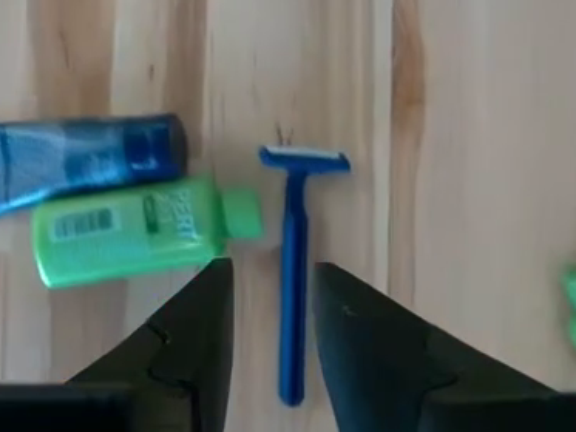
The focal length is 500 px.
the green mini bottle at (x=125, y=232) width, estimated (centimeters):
4
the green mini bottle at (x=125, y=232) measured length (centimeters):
10
